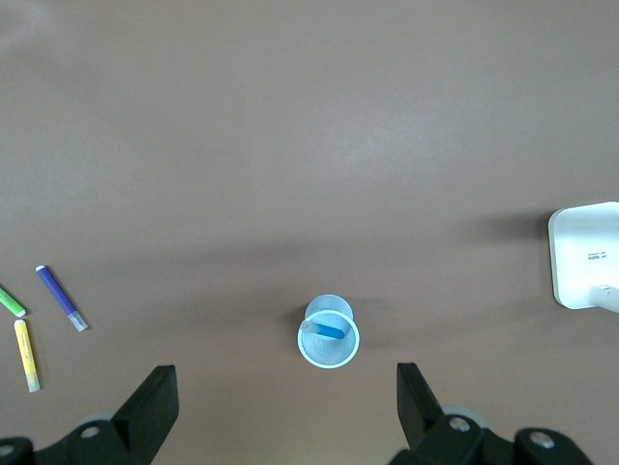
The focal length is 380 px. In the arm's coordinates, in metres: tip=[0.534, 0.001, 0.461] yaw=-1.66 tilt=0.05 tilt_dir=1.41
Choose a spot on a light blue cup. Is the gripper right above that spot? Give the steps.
Light blue cup: pixel (329, 356)
Where the gripper would land: (317, 238)
Gap right in the image ≈ 0.018 m
Gap up in the image ≈ -0.175 m
Image right, in the arm's axes = (cos(yaw), sin(yaw)) = (cos(-1.66), sin(-1.66)) = (-0.089, -0.996)
Image up, in the arm's axes = (-sin(yaw), cos(yaw)) = (0.996, -0.089)
Move = gap right × image right + gap up × image up = 0.018 × (-0.089, -0.996) + (-0.175) × (0.996, -0.089) = (-0.176, -0.002) m
New position = tip + move = (0.534, 0.001) + (-0.176, -0.002) = (0.358, -0.001) m
Length of the move = √((-0.176)² + (-0.002)²) = 0.176 m
Lined up (within 0.02 m)? 0.176 ≥ 0.02, so no
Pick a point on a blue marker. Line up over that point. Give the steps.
Blue marker: pixel (329, 329)
Where the gripper would land: (317, 238)
Gap right in the image ≈ 0.019 m
Gap up in the image ≈ -0.143 m
Image right, in the arm's axes = (cos(yaw), sin(yaw)) = (cos(-1.66), sin(-1.66)) = (-0.089, -0.996)
Image up, in the arm's axes = (-sin(yaw), cos(yaw)) = (0.996, -0.089)
Move = gap right × image right + gap up × image up = 0.019 × (-0.089, -0.996) + (-0.143) × (0.996, -0.089) = (-0.144, -0.006) m
New position = tip + move = (0.534, 0.001) + (-0.144, -0.006) = (0.390, -0.005) m
Length of the move = √((-0.144)² + (-0.006)²) = 0.144 m
Lined up to begin with (within 0.02 m)? 0.144 ≥ 0.02, so no
